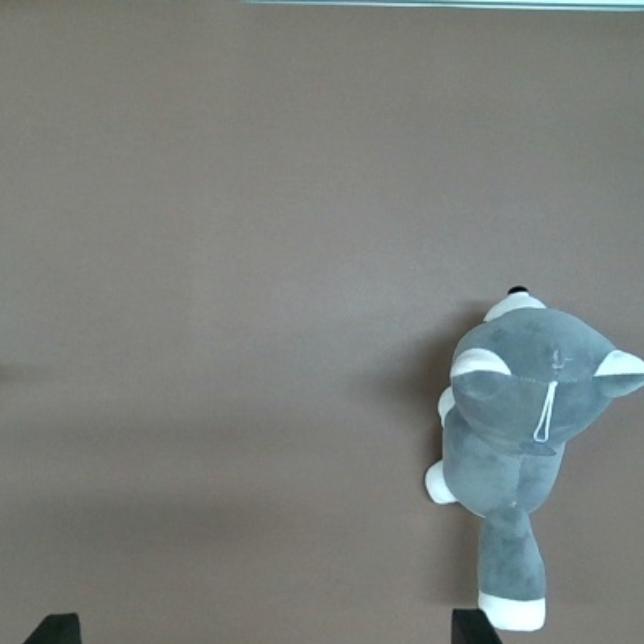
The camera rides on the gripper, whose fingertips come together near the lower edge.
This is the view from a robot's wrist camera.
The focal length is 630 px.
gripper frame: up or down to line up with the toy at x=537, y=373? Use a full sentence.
In the gripper's own frame, pointing straight at the toy at x=537, y=373 requires the gripper to move up.
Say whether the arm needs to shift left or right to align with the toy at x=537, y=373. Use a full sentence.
From the hand's current position, the toy at x=537, y=373 is to the right.
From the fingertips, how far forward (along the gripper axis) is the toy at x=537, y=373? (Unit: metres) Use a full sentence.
The remaining forward travel before the fingers are even with the toy at x=537, y=373 is 0.276 m.
